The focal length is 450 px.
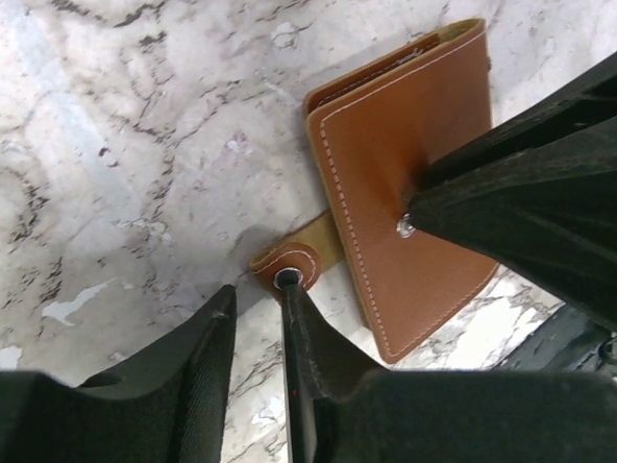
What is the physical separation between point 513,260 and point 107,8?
0.13 m

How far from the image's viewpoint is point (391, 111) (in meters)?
0.14

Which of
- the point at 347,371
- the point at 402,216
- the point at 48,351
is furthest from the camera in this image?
the point at 402,216

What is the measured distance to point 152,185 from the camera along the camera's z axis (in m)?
0.12

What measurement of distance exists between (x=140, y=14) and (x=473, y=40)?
107 millimetres

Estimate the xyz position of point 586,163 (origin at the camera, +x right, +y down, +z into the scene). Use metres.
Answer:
(0.059, -0.015, 0.100)

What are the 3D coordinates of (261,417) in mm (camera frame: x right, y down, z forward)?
(-19, 74, 178)

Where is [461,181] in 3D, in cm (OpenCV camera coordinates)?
(4.4, -1.4, 13.3)

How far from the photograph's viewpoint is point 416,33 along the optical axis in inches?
6.21

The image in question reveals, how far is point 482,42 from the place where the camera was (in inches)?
6.18

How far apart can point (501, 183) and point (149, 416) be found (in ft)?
0.34

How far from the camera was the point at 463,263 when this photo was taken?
7.41 inches

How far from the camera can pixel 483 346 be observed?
0.25m

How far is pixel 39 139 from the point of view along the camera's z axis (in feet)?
0.35

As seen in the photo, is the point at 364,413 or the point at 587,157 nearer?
the point at 364,413

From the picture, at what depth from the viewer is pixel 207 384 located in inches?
3.07

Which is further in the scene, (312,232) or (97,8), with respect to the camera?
(312,232)

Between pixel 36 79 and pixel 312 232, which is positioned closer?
pixel 36 79

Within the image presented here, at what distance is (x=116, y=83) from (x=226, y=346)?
7.1 cm

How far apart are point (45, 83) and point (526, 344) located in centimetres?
28.7

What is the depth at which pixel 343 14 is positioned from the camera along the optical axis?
0.459 feet

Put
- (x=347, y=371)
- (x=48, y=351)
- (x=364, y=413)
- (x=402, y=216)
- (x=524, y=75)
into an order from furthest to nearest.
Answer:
1. (x=524, y=75)
2. (x=402, y=216)
3. (x=48, y=351)
4. (x=347, y=371)
5. (x=364, y=413)

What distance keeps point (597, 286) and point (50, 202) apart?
147 millimetres
